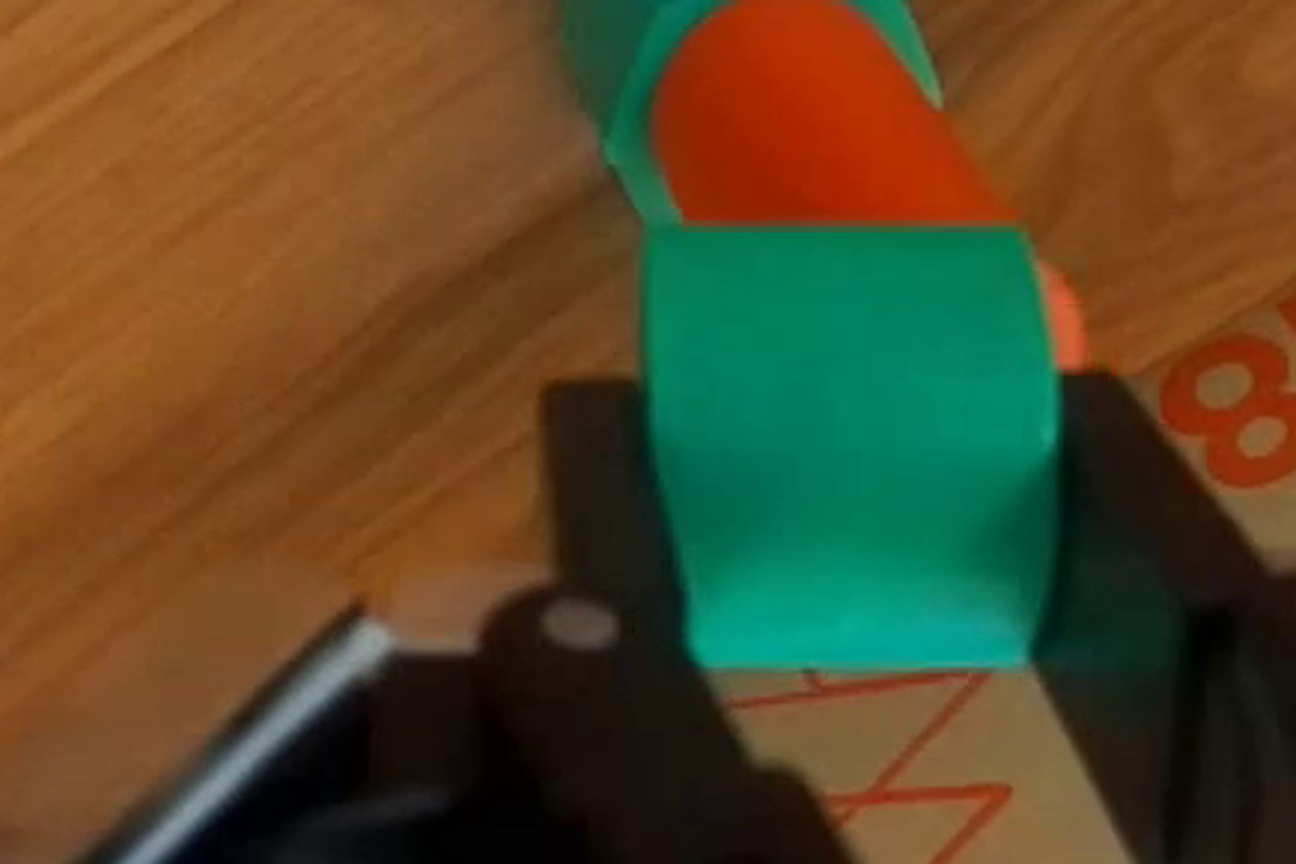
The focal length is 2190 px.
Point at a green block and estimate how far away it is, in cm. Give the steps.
Position in the image: (841, 344)
Endpoints: (852, 230), (852, 668)
Span in the image = 668 − 230 = 438 px
Actual span ≈ 3.2 cm
Distance from the camera = focal length × actual span ÷ span in the image = 2190 × 3.2 ÷ 438 = 16.0 cm
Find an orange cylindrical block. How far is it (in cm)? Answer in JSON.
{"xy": [802, 141], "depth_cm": 21.8}
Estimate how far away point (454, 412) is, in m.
0.367
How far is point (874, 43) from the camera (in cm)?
23.6
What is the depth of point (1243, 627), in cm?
12.9
